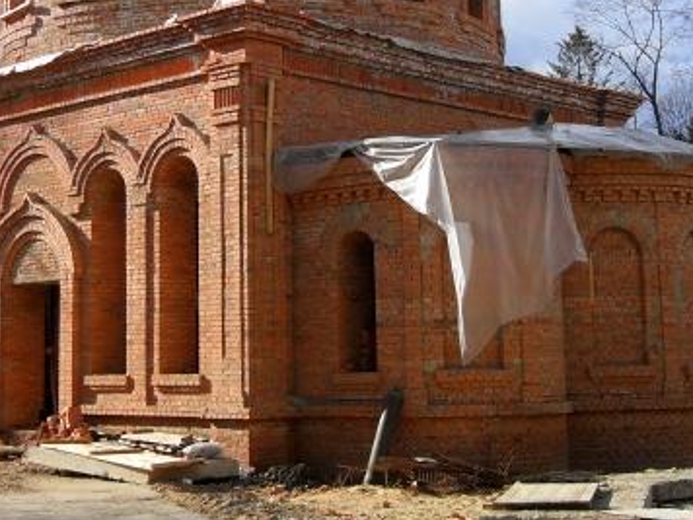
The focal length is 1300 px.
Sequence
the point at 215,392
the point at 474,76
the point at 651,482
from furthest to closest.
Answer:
the point at 474,76 > the point at 215,392 > the point at 651,482

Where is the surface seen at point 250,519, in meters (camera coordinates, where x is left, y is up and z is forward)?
(0.91, -2.40, 12.43)

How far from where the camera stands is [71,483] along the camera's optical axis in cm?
1527

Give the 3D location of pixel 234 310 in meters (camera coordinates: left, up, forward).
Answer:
(1.34, -0.60, 15.64)

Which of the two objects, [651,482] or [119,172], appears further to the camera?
[119,172]

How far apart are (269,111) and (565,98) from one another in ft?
21.4

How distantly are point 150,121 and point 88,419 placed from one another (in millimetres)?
4085

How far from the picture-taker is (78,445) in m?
16.6

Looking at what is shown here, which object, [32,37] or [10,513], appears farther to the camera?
[32,37]

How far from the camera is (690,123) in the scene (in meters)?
35.5

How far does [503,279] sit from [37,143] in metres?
7.79

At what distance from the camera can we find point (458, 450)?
15.1m

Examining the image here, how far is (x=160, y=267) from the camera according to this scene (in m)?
17.0

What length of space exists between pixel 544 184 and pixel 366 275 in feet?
8.95

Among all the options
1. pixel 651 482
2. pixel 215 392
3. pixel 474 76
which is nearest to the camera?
pixel 651 482

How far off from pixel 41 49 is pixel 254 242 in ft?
20.1

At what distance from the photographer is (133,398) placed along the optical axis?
17033 millimetres

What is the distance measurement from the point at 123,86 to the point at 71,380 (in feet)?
13.3

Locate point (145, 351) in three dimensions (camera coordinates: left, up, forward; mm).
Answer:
(2608, -1173, 16964)

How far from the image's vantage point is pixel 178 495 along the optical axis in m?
14.0

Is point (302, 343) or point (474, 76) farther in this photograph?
point (474, 76)

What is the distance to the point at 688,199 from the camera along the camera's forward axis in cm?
1690

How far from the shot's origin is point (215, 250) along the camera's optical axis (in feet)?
52.2
